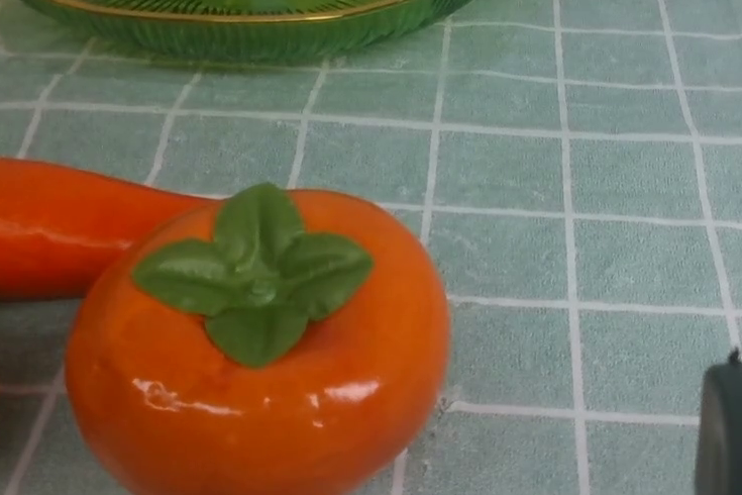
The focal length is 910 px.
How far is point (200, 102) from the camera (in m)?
0.347
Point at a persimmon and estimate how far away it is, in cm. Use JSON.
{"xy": [259, 349], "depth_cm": 19.4}
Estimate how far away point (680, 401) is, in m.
0.260
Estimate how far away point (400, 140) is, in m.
0.337
